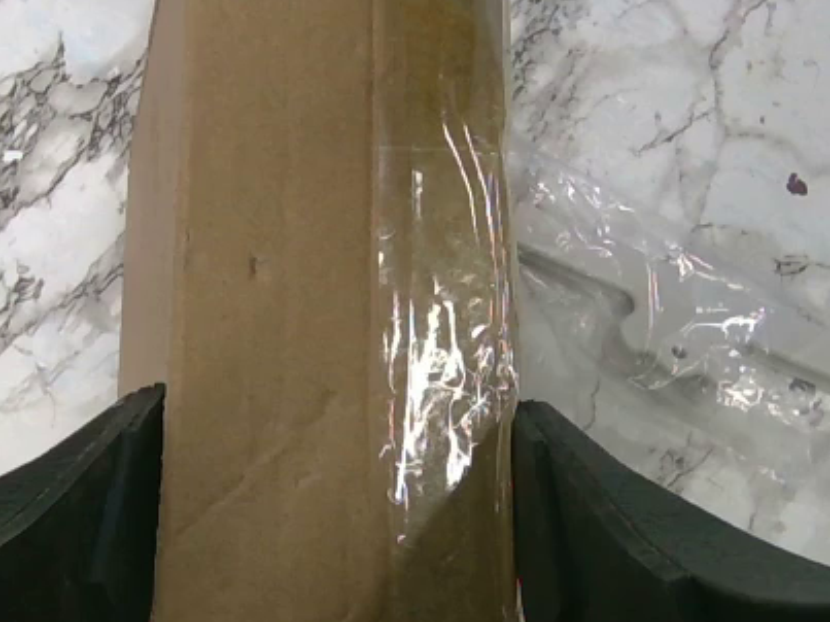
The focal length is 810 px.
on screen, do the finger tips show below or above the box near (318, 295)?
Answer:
below
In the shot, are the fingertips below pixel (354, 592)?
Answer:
no
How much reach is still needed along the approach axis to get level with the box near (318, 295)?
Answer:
0.3 inches
